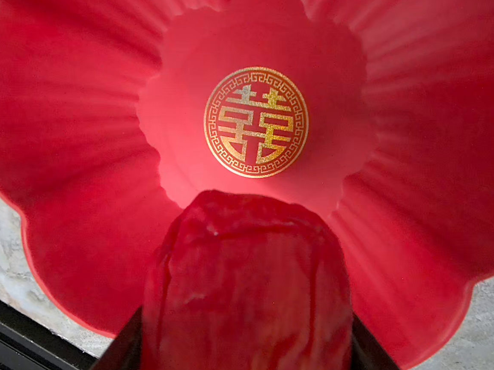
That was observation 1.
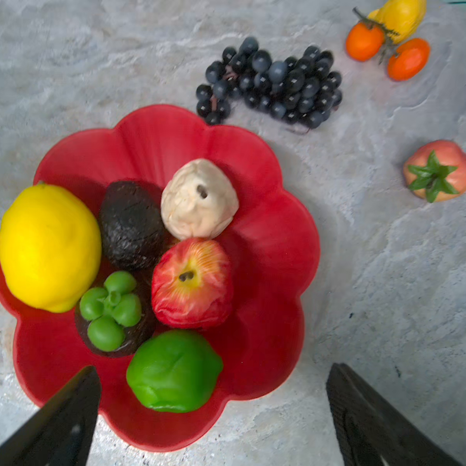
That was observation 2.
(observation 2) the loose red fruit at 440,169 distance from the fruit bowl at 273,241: 17.6 cm
